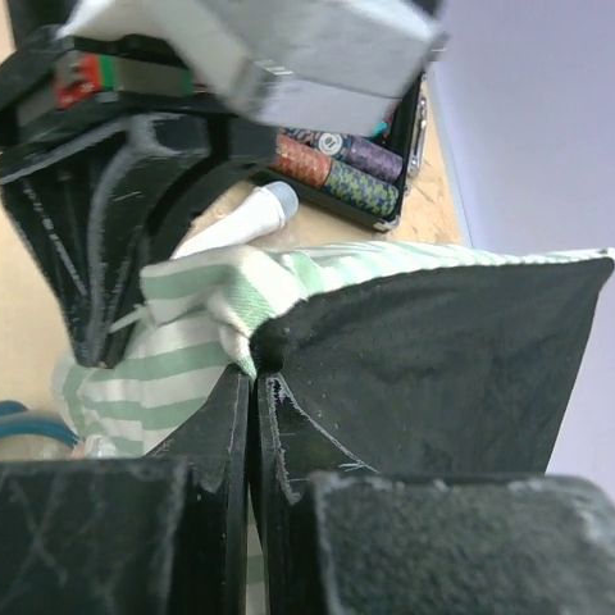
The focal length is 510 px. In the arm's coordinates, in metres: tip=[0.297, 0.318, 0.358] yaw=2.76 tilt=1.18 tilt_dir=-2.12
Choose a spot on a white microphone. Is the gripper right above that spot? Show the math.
White microphone: at (272, 204)
Spot straight below the gripper: (254, 375)
Offset right in the picture ≈ 0.132 m
Offset up in the picture ≈ 0.223 m
Picture right, in the arm's axes = (cos(yaw), sin(yaw)) = (cos(2.76), sin(2.76)) = (-0.928, 0.372)
Picture up, in the arm's axes = (-sin(yaw), cos(yaw)) = (-0.372, -0.928)
Move = offset right · picture right + offset up · picture up = 0.132 · (-0.928, 0.372) + 0.223 · (-0.372, -0.928) = (-0.205, -0.158) m
Target = tip + move = (0.297, 0.318) + (-0.205, -0.158) = (0.092, 0.160) m
Length of the move = √((-0.205)² + (-0.158)²) = 0.259 m
Lined up (within 0.02 m)? 0.259 ≥ 0.02, so no
